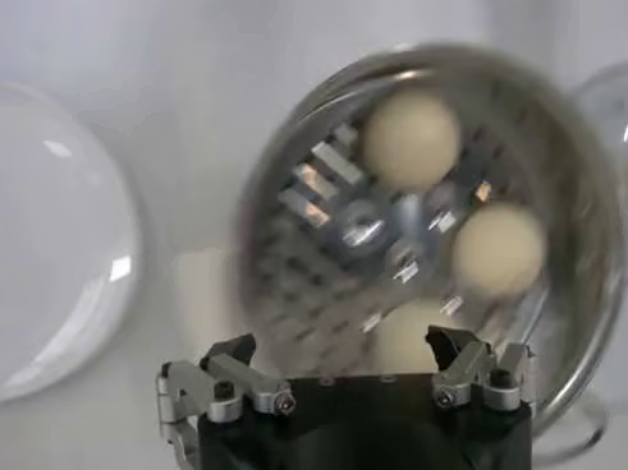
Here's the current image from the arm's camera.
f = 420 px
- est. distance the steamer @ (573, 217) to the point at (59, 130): 19.1 inches.
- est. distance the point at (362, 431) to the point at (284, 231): 8.5 inches.
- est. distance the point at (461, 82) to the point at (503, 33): 10.8 inches.
